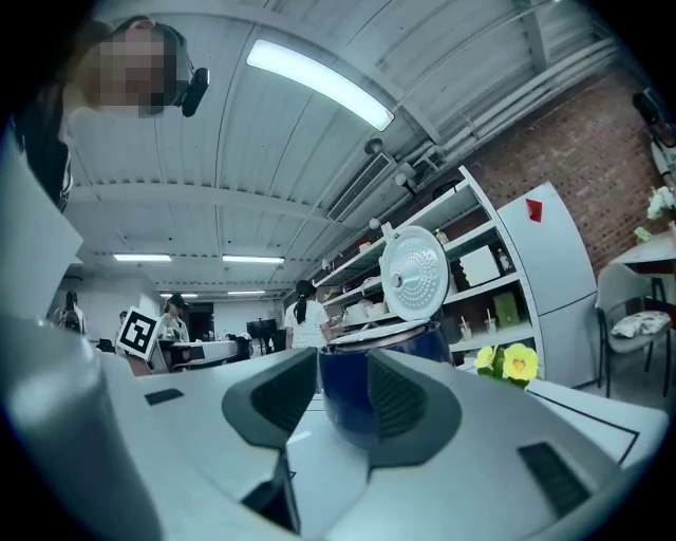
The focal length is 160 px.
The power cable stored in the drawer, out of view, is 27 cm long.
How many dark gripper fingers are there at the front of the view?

There are two dark gripper fingers.

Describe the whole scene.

A gripper is positioned around a dark blue pot-like appliance with its lid open, on a white table in a large indoor room. Behind it are white shelves holding various items, a pale fridge-like cabinet and a brick wall. Several people are in the room, and long lights hang from the ceiling.

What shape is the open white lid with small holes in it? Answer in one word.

Round

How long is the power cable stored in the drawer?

27 cm

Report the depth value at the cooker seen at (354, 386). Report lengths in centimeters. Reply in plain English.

Roughly 22 cm from the viewpoint.

